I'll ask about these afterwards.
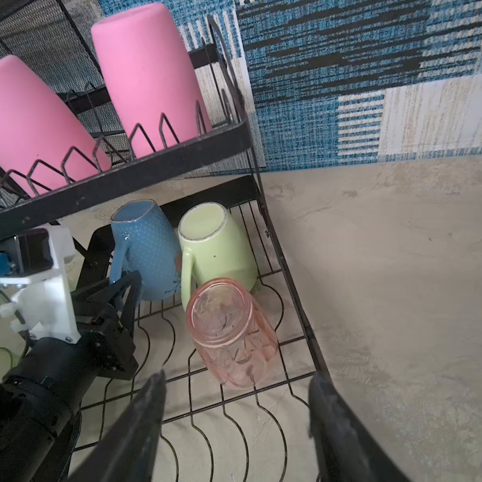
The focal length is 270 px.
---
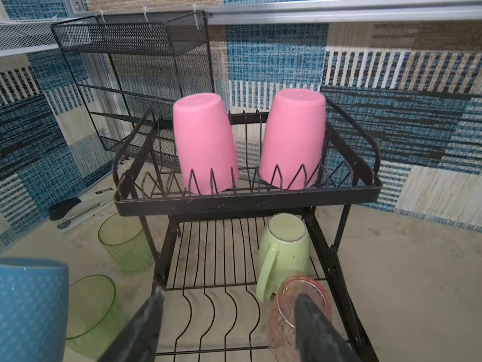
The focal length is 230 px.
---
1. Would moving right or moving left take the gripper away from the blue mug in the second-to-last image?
Right.
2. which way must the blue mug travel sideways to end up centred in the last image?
Right.
